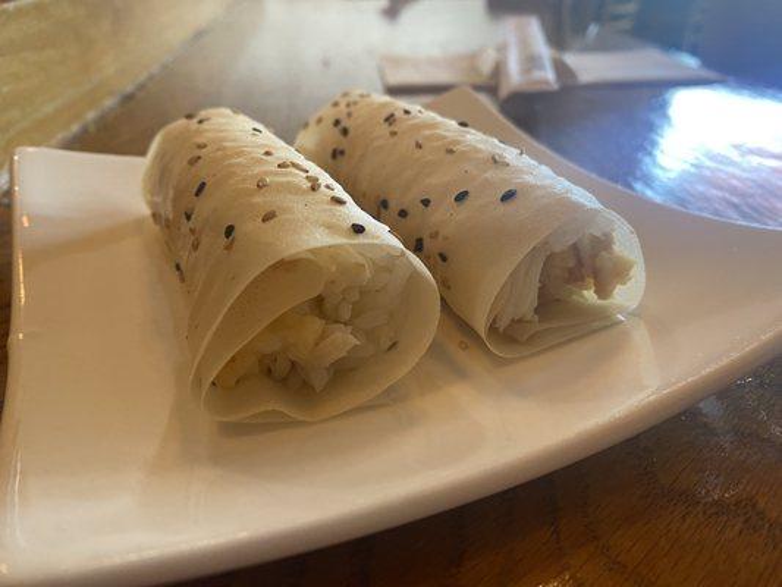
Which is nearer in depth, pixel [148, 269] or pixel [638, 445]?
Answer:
pixel [638, 445]
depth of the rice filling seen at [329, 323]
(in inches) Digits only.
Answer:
7.5
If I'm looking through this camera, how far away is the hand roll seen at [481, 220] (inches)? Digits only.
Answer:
8.2
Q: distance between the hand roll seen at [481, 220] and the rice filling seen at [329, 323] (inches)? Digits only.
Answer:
1.6
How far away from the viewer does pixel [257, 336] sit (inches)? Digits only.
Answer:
7.4
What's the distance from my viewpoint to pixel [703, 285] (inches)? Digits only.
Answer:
8.3
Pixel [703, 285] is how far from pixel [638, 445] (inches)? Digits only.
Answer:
1.8
